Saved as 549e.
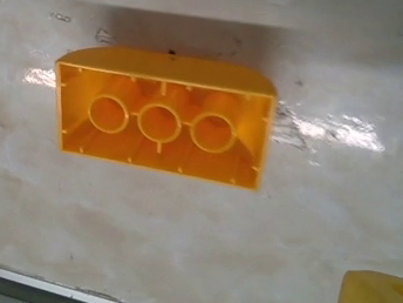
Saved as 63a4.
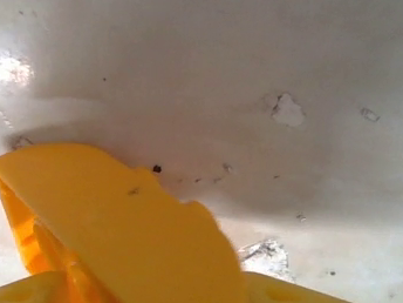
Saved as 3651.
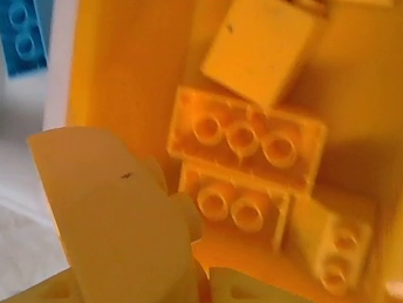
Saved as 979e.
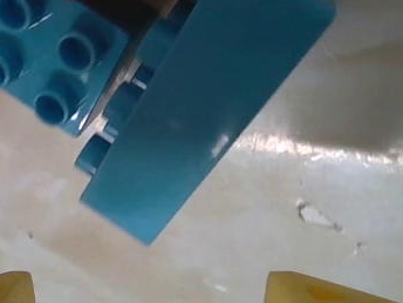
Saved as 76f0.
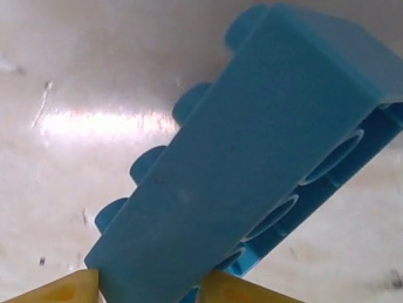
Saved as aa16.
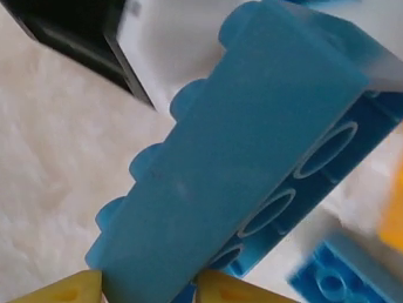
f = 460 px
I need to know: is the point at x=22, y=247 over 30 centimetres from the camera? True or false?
True

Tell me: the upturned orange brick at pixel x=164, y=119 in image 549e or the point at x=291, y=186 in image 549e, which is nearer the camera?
upturned orange brick at pixel x=164, y=119 in image 549e

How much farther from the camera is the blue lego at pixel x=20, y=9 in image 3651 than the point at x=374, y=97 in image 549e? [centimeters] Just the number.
8.8

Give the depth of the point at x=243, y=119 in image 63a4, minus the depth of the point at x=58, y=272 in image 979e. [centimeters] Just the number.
-7.3

